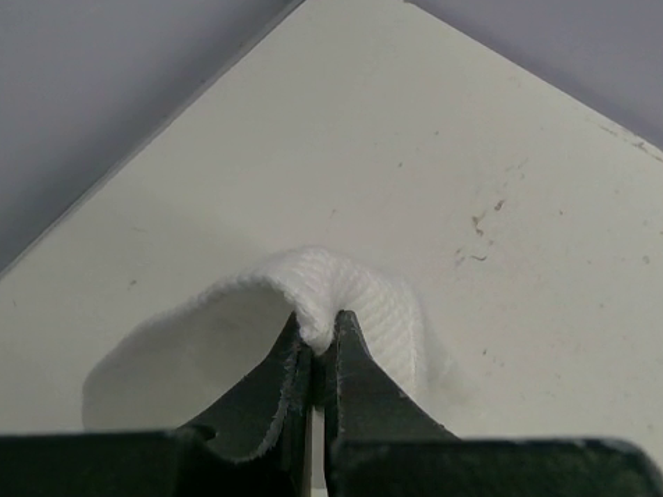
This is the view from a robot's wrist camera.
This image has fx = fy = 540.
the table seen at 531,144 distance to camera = 58.0 cm
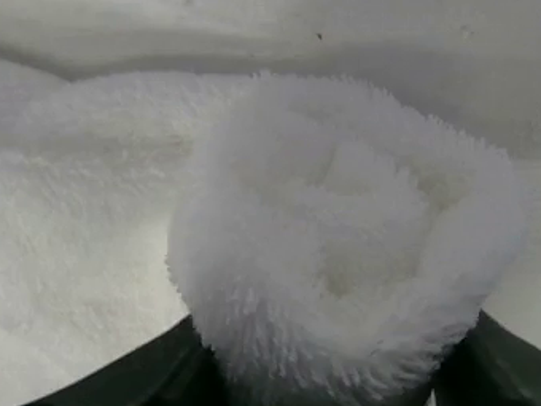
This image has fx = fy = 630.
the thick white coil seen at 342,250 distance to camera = 12.1 cm
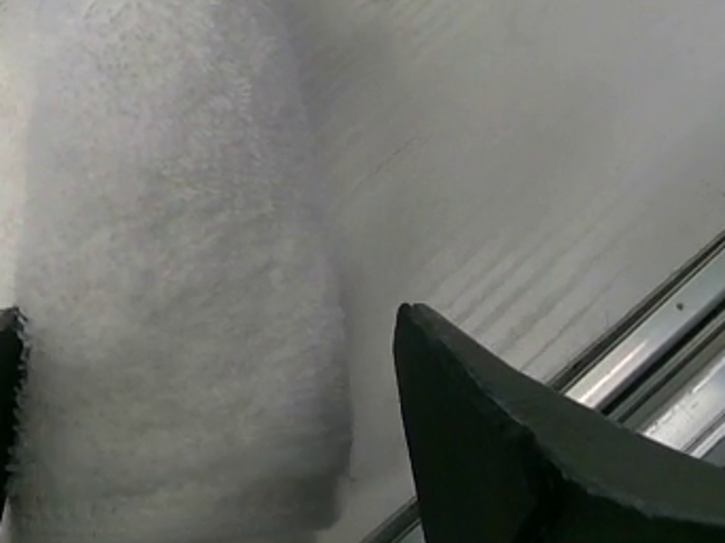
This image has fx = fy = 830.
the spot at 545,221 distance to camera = 20.2 cm
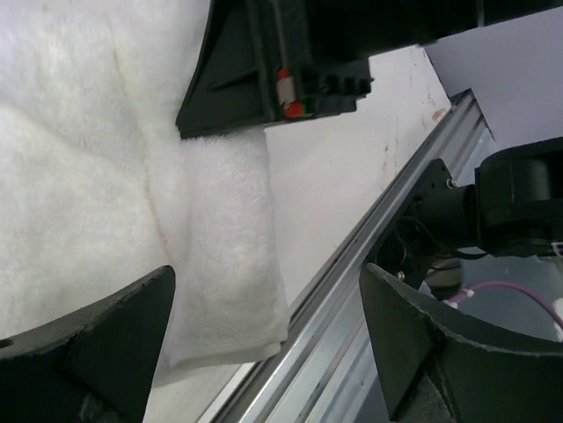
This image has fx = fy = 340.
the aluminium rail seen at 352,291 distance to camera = 30.6 cm
